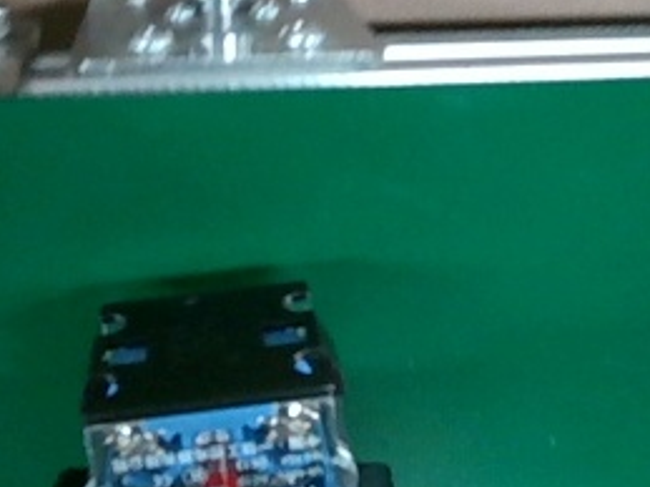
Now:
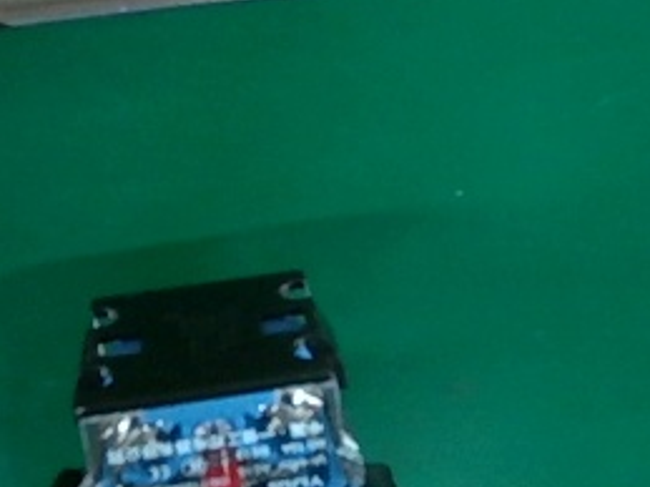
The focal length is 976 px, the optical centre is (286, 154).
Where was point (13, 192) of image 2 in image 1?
out of view
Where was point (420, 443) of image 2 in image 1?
out of view
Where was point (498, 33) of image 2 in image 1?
[238, 154]
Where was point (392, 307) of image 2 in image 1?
hidden
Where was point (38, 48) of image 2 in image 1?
out of view
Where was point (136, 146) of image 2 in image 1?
out of view
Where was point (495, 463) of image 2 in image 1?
out of view
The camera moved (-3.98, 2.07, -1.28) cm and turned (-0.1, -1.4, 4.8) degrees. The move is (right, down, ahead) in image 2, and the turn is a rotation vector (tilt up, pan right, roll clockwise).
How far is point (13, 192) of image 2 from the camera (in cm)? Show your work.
Same point in image 1: out of view, so can't triangulate
Estimated depth ≈ 16.6 cm
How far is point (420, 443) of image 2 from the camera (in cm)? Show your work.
Same point in image 1: out of view, so can't triangulate
Estimated depth ≈ 19.4 cm
